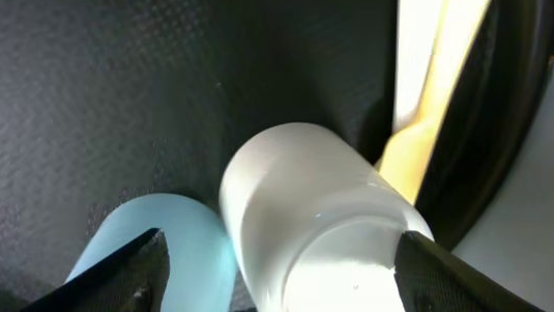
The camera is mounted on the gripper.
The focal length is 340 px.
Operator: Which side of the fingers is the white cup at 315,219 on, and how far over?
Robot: 0.009m right.
